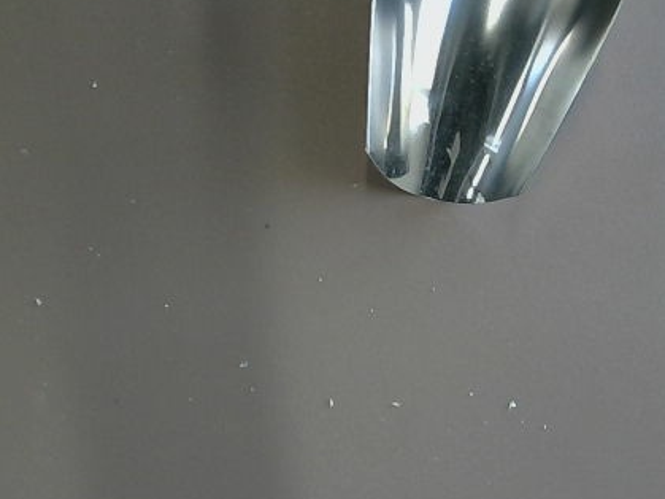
camera depth of pixel (384, 172)	0.30 m
point-to-point distance pixel (384, 172)–pixel (610, 474)	0.17 m
estimated depth of pixel (649, 259)	0.32 m
Euclidean pixel (161, 107)–pixel (649, 259)	0.22 m
